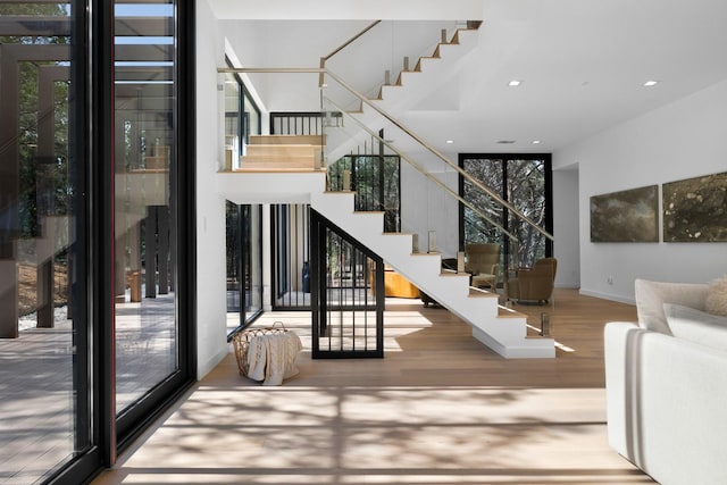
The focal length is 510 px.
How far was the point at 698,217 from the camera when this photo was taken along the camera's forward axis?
7281 millimetres

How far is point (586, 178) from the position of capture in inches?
416

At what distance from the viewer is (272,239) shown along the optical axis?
27.6ft

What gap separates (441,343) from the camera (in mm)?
5914

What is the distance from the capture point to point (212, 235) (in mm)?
4816

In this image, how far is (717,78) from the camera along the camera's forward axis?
678cm

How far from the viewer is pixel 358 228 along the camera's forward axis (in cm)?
518

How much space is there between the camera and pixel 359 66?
7.75m

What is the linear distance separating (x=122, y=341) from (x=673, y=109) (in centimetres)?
836

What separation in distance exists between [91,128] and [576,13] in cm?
442

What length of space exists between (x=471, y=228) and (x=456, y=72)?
223 centimetres

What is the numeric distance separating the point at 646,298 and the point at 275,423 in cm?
236

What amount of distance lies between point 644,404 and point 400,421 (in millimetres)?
1466

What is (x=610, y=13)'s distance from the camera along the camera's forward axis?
483cm

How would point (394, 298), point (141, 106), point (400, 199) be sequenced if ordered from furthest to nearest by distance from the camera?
1. point (394, 298)
2. point (400, 199)
3. point (141, 106)

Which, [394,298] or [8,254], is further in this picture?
[394,298]

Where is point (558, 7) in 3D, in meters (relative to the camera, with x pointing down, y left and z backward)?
(-2.23, -1.85, -4.79)

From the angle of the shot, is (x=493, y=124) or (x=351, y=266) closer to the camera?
(x=351, y=266)

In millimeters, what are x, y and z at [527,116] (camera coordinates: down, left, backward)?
(-2152, -2802, -8625)

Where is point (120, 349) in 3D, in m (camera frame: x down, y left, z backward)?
(0.65, 1.47, -3.07)

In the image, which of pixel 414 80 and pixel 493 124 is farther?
pixel 493 124

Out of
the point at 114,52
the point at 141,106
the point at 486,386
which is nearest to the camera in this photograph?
the point at 114,52

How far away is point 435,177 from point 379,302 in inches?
65.3
